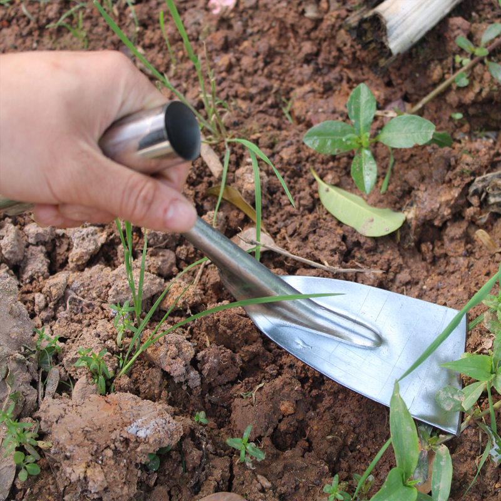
depth at the garden trowel at [346, 328] (cm)	42.4
nearest to cam (the small sprout at [94, 367]|the green plant at [361, 136])	small sprout
range the green plant at [361, 136] to the green leaf at [403, 433] (cm)	21.6
depth reading for the spot at pixel [89, 196] (cm)	32.0
the green leaf at [403, 433] depth (cm)	35.2
distance from the garden trowel at [346, 328] to the stainless steel handle at [272, 285] (cm)	5.8
